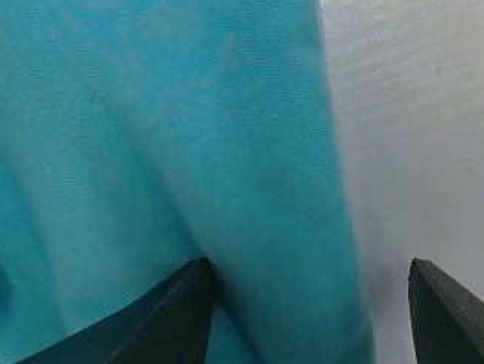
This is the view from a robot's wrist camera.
Side of the teal t-shirt at (106,64) with respect to the end effector: left or right?
left
